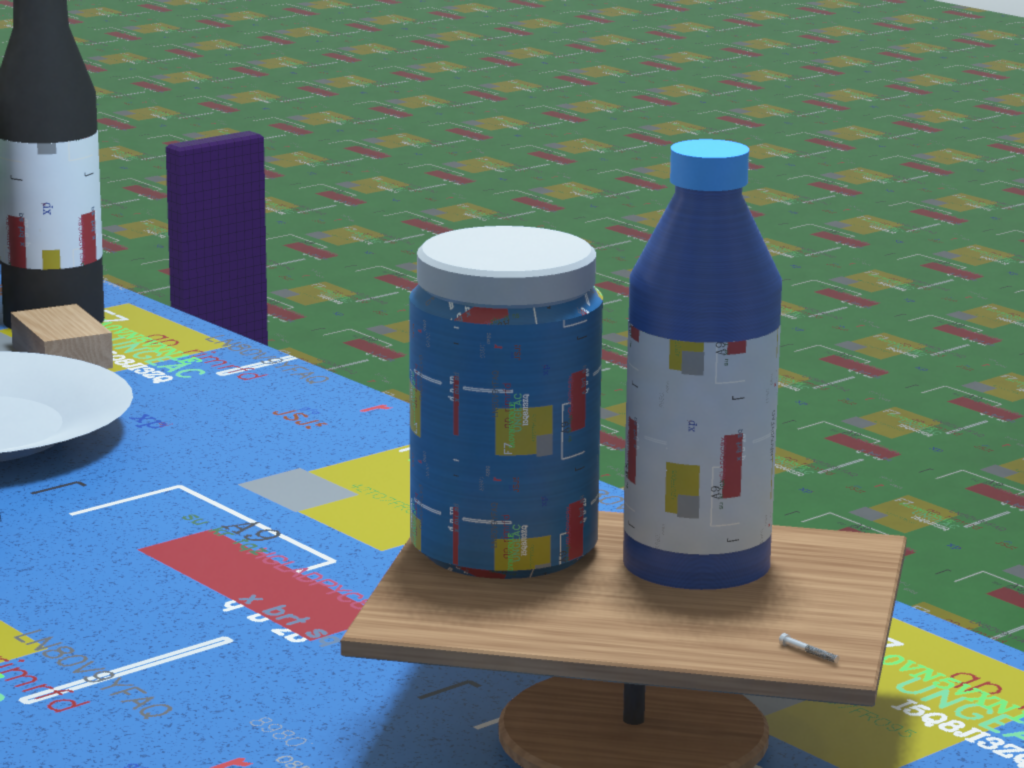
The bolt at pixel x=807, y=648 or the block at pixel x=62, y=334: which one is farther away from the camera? block
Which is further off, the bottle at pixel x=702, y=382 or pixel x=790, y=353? pixel x=790, y=353
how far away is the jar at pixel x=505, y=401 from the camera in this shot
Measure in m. 1.068
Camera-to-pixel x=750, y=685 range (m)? 1.012
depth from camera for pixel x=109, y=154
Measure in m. 5.122
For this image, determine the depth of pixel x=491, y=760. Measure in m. 1.095
